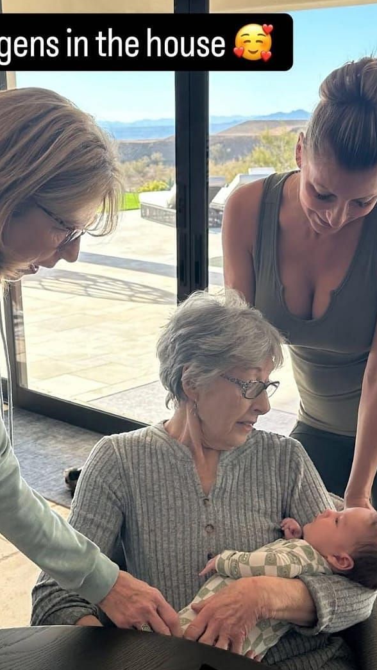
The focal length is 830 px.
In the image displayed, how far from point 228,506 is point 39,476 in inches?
76.6

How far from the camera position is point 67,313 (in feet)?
11.7

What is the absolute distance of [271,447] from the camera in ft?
4.93

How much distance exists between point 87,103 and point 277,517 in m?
2.22

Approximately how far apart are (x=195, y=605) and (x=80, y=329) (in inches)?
90.9

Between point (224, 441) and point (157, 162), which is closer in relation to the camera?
point (224, 441)

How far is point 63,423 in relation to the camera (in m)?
3.76

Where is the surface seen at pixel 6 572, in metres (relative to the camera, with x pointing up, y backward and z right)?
(-0.74, -2.55, -0.57)

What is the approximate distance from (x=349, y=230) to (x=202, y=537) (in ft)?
3.06

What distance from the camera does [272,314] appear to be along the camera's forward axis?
212cm

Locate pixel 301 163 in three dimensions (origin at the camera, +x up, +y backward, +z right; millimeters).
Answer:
(425, -2094, 281)

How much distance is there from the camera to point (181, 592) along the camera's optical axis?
1414 millimetres

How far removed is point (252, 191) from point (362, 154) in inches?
14.3

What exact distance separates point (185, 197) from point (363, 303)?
98 cm

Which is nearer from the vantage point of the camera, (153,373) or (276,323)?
(276,323)

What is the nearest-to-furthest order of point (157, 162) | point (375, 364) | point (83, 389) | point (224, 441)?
point (224, 441) → point (375, 364) → point (157, 162) → point (83, 389)

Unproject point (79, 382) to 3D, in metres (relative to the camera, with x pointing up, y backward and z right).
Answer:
(-0.21, -3.63, -0.48)

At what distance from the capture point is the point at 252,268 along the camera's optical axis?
2141 mm

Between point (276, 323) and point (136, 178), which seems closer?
point (276, 323)

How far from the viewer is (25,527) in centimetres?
114

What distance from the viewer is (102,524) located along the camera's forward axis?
1406mm

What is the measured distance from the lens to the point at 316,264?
208 cm

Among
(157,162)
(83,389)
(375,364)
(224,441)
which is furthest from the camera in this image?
(83,389)
